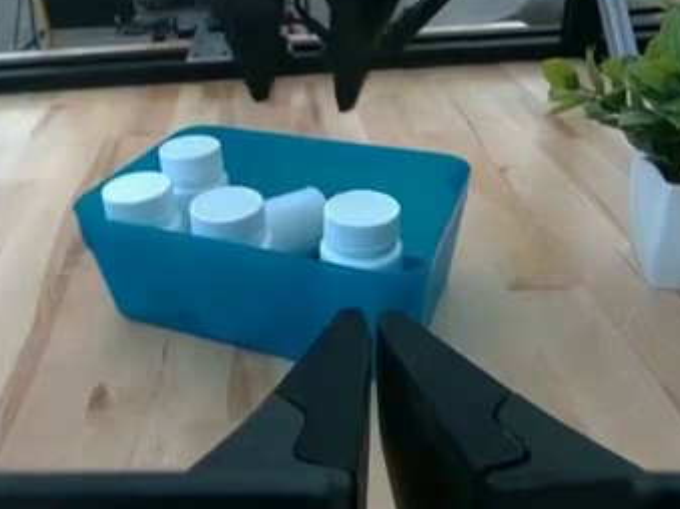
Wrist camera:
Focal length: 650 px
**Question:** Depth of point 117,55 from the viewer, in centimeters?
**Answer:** 70

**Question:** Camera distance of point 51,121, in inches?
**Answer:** 24

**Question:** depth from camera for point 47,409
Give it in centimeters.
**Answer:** 32

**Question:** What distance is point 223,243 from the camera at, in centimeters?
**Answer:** 31

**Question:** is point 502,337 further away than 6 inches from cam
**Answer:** yes

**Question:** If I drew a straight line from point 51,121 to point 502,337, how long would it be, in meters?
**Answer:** 0.48

